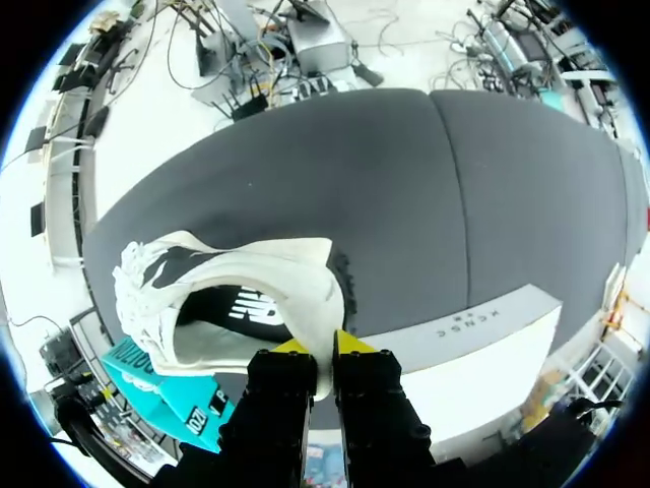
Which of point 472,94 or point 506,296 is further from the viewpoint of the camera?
point 506,296

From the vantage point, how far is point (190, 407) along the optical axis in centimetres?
29.6

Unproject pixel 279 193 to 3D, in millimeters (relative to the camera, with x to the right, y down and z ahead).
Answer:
(-68, -82, 306)

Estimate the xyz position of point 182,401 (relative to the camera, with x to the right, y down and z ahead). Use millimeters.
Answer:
(-297, 314, 285)

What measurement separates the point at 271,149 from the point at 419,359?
1.219 ft

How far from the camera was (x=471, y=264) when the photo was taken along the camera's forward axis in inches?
11.58

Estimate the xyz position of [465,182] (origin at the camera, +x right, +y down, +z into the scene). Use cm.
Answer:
(21.7, -10.4, 27.0)

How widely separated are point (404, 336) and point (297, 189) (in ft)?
0.927

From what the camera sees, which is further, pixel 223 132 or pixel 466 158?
pixel 223 132

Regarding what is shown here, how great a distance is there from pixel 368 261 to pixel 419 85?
1158mm

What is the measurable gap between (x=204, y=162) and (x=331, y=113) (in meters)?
0.226

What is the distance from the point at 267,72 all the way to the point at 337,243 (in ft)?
3.474

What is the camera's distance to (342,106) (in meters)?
0.270

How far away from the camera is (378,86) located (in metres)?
0.872

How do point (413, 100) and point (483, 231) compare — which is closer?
point (413, 100)

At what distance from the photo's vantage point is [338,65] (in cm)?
74.6

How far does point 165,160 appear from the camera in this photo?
1.099 m

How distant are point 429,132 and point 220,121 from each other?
43.13 inches

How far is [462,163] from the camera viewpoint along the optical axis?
26.5 centimetres

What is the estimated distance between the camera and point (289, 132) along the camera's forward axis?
0.285 m

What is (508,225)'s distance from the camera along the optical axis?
0.891 feet
